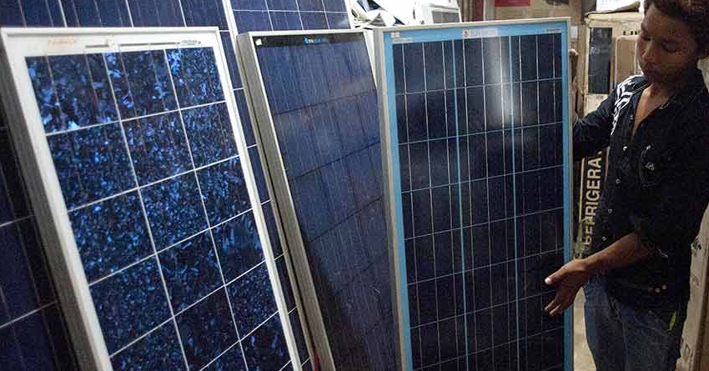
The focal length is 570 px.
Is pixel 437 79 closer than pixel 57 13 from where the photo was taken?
No

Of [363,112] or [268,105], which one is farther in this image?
[363,112]

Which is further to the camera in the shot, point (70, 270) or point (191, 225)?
point (191, 225)

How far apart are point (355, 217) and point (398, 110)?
1.98 feet

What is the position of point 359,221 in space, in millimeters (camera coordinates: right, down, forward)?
(22, 127, 2033)

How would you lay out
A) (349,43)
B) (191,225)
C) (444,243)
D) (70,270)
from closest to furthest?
1. (70,270)
2. (191,225)
3. (444,243)
4. (349,43)

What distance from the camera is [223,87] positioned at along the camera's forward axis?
4.93 ft

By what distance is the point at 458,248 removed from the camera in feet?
5.48

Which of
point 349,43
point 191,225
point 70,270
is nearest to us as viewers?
point 70,270

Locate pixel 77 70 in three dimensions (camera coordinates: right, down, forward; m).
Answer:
(-0.54, -0.23, 1.18)

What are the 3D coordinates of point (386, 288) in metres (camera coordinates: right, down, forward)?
(0.12, 0.39, 2.17)

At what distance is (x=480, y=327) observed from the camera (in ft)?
5.76

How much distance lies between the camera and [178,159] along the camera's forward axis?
1.35 metres

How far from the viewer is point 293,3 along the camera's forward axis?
205 cm

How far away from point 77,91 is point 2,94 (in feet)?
0.41

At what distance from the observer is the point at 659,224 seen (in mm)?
1466

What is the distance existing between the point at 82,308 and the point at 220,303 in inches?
13.5

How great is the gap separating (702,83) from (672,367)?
0.84 m

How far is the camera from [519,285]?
1771 millimetres

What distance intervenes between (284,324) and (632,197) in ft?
3.42

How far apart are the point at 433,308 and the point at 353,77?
89cm

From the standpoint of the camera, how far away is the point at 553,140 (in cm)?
171

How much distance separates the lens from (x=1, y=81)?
1.08 meters
